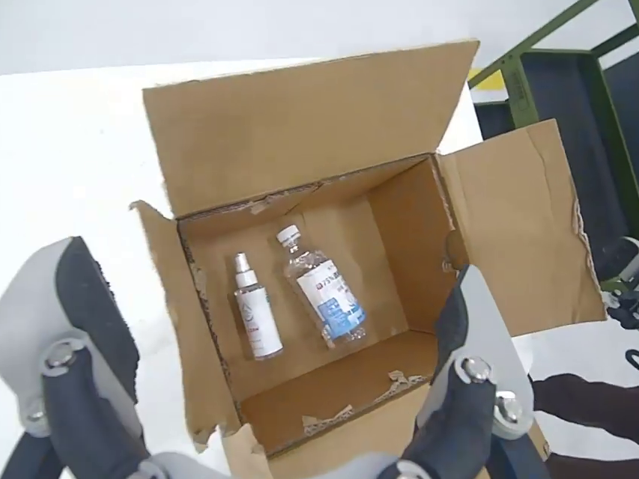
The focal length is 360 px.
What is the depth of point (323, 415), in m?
0.35
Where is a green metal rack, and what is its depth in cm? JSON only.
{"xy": [634, 75], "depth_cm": 103.1}
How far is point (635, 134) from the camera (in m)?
1.01
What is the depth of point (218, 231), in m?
0.45
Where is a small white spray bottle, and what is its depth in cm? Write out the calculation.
Position in the image: (256, 320)
Opposite edges: (239, 253), (269, 356)
Apparent size = √((269 − 239)² + (356 − 253)²) = 107 px
Actual size ≈ 13.7 cm
Depth = focal length × actual size / apparent size = 360 × 13.7 / 107 = 46.1 cm
